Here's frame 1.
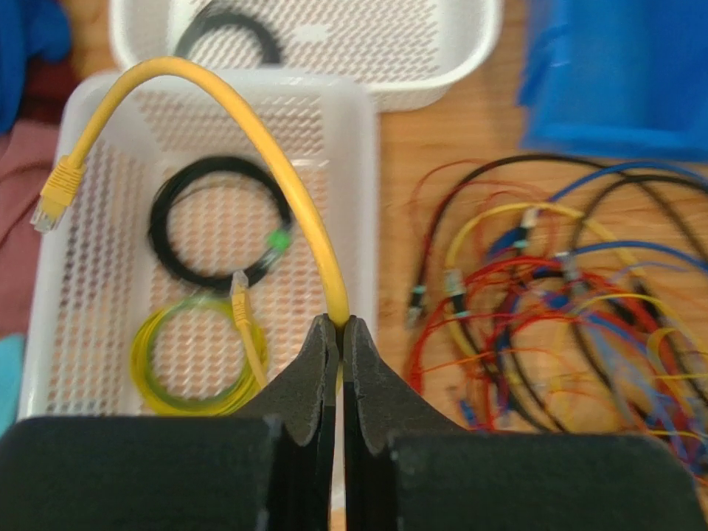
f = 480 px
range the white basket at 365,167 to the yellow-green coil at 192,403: 27 centimeters.
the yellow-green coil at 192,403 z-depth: 44 centimeters.
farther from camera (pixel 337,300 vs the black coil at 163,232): The black coil at 163,232.
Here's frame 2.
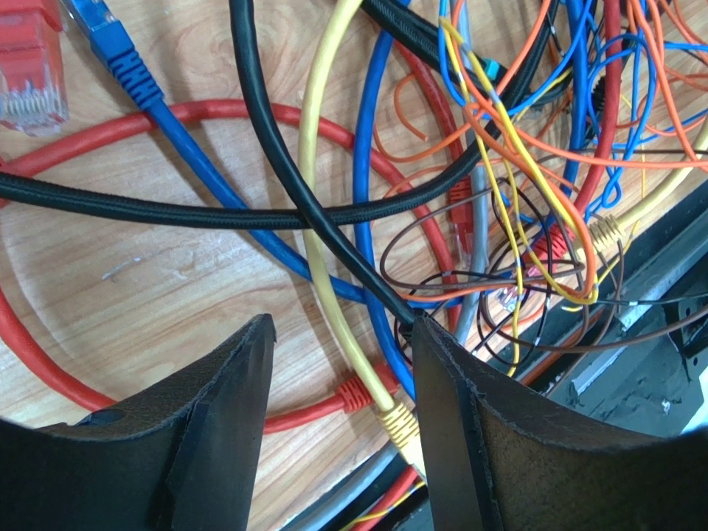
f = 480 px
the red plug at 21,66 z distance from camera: 9 centimeters.
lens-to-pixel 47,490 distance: 4 centimeters.
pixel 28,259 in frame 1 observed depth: 44 centimeters.
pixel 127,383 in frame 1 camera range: 44 centimeters.
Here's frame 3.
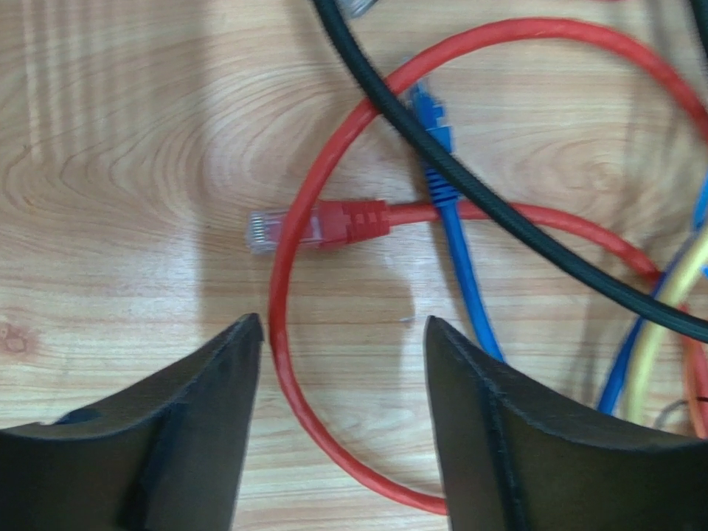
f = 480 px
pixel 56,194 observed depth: 14 centimeters.
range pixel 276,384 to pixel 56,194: 9 centimeters.
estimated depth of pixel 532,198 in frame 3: 16 centimeters.
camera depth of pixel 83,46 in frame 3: 13 centimeters.
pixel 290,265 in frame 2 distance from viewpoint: 17 centimeters.
